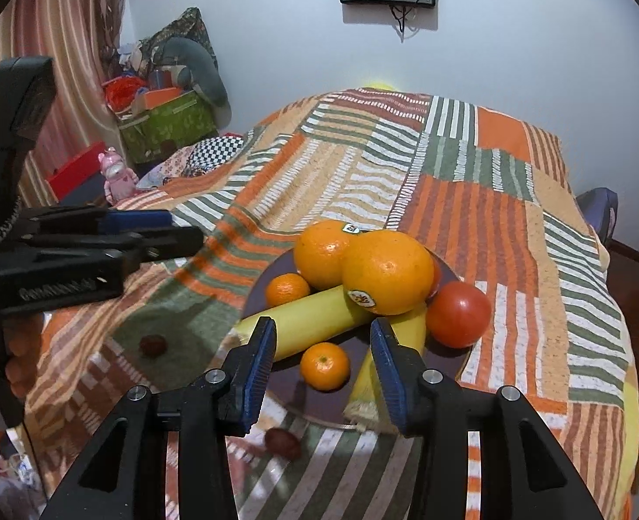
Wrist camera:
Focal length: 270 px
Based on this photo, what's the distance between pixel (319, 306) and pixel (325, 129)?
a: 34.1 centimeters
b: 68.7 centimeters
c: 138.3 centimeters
a
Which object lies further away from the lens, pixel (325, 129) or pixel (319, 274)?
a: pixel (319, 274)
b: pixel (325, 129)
b
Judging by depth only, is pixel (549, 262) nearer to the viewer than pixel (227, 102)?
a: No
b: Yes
b
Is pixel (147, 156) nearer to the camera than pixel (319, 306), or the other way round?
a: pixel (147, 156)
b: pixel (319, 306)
b
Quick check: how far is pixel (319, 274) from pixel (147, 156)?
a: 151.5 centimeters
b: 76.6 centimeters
a
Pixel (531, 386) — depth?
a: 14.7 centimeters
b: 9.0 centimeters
a
